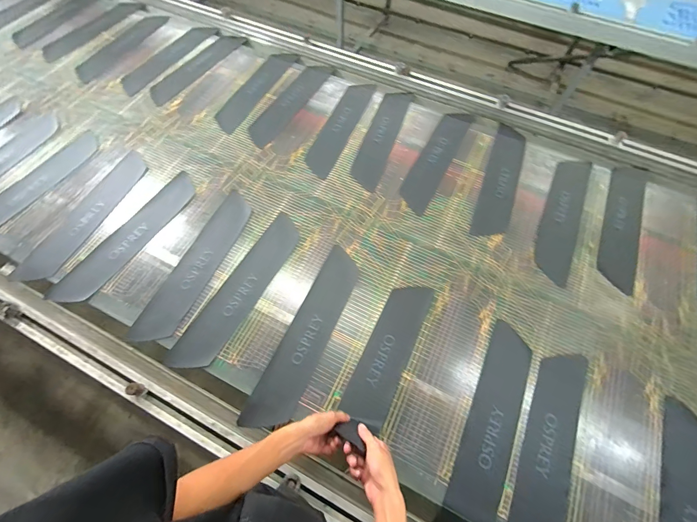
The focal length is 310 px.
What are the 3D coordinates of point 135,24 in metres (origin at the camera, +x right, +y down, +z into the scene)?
(-0.929, -1.031, 1.339)

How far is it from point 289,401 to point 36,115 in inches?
50.44

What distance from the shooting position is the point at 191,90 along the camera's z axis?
114.5cm

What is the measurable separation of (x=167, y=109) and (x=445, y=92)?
40.22 inches

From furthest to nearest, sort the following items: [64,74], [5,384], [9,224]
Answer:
1. [5,384]
2. [64,74]
3. [9,224]

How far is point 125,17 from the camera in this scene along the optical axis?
1.371 metres

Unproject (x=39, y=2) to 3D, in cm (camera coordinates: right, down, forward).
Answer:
(-137.8, -115.5, 137.0)

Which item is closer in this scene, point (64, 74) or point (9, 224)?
point (9, 224)

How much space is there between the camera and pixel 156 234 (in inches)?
33.81

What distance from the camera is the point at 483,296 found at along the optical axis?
80.8 cm

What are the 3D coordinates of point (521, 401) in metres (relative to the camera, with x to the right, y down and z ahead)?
(0.398, 0.323, 0.705)

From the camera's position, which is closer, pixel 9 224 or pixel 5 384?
pixel 9 224

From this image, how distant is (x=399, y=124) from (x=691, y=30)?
1.365 m

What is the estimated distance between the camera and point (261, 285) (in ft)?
2.683

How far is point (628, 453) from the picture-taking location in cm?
66.6

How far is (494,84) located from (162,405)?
244.4cm

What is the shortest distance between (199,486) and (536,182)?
1.123 meters

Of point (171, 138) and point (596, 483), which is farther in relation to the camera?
point (171, 138)

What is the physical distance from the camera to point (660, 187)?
955mm

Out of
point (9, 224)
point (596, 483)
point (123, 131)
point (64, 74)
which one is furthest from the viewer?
point (64, 74)

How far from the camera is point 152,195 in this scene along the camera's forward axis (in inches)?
36.50

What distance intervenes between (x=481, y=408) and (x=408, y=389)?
6.62 inches

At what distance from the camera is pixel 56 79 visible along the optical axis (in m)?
1.137
